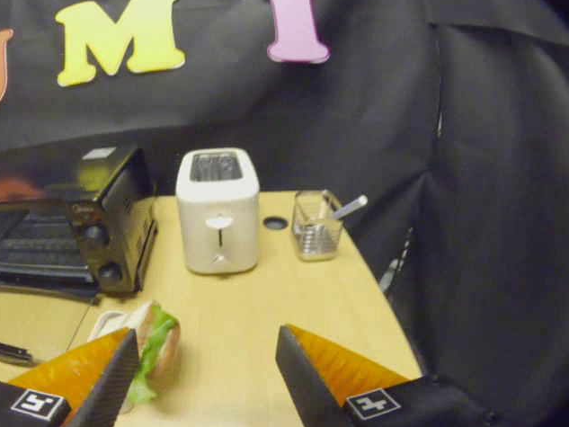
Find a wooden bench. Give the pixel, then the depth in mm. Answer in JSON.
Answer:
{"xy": [241, 392], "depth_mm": 274}

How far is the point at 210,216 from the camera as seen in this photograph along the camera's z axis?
1.320ft

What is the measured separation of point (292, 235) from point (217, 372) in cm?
32.0

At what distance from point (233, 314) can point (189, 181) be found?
230 millimetres

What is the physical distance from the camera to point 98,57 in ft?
1.722

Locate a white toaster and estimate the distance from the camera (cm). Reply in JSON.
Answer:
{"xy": [217, 222], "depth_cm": 40.2}

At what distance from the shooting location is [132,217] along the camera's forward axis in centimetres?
39.4

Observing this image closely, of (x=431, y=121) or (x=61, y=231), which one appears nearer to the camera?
(x=61, y=231)

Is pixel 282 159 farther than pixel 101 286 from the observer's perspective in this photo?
Yes

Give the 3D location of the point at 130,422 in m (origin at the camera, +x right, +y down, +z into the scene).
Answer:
(-0.148, 0.275, 0.209)

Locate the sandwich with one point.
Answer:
[152,348]

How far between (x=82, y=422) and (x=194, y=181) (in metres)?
0.393

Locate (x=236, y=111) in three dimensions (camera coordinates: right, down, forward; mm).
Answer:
(-110, -298, 701)

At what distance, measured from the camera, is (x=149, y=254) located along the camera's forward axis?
48.6 cm

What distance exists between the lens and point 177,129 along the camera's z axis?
68.6 centimetres

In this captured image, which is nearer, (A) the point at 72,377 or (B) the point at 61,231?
(A) the point at 72,377

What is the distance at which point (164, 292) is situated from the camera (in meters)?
0.407

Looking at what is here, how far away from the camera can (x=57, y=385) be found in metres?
0.061

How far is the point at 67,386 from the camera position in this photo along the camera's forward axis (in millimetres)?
63

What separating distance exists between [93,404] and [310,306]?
1.256ft

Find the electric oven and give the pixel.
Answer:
(51, 217)
